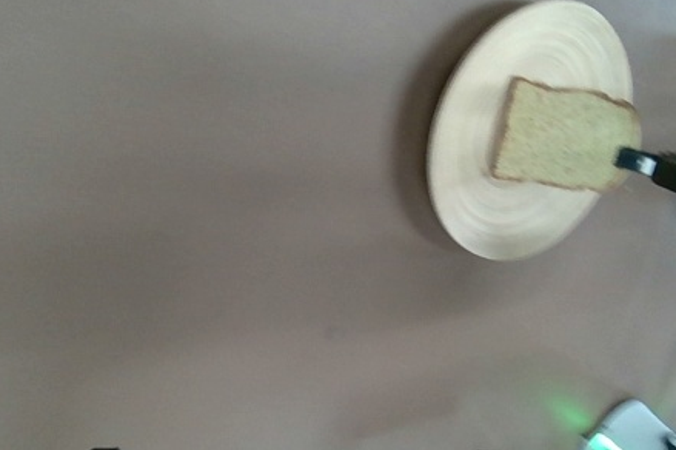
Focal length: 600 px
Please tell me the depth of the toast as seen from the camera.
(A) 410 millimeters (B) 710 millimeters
B
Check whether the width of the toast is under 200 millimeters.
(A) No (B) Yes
B
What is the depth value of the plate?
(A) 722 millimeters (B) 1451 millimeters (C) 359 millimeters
A
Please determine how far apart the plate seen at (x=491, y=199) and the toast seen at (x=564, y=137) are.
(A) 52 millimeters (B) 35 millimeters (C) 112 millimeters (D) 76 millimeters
C
